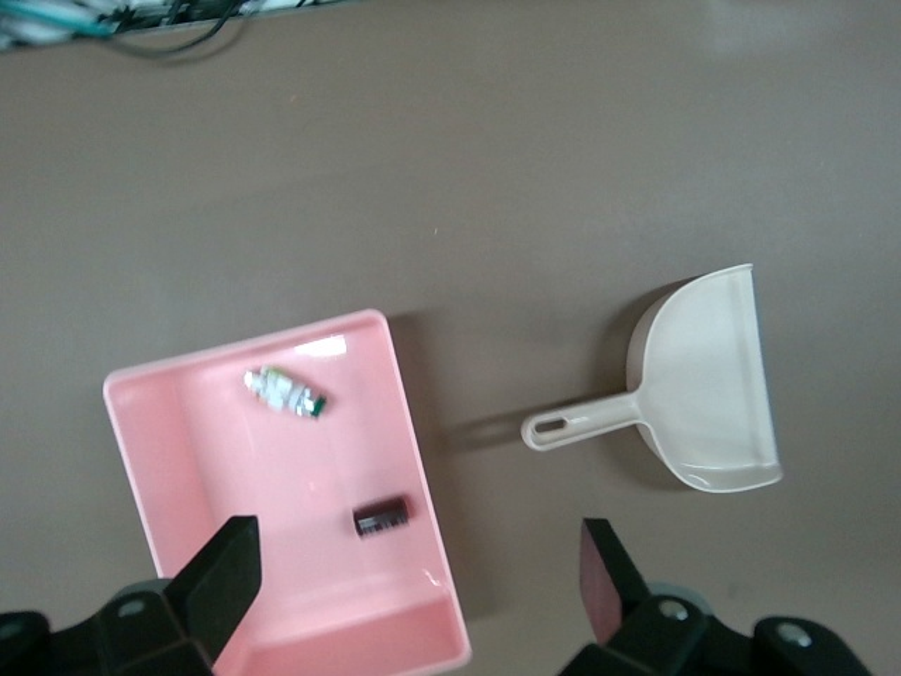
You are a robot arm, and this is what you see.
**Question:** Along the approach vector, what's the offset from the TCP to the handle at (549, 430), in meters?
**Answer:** Approx. 0.375 meters.

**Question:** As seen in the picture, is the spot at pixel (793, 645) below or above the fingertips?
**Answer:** Below.

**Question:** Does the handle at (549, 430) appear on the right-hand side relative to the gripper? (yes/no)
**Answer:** Yes.

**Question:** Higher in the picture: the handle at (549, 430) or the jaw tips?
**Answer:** The handle at (549, 430).

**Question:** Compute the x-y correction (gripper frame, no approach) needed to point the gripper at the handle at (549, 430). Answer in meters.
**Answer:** 0.104 meters right; 0.056 meters down.

